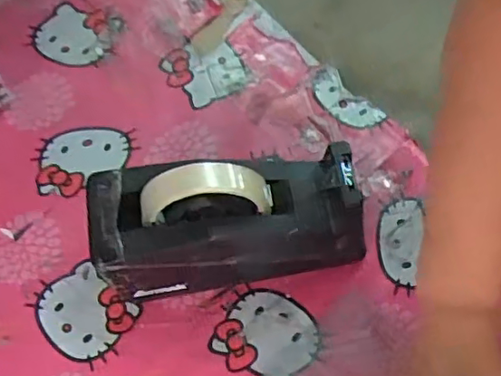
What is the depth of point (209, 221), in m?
0.409
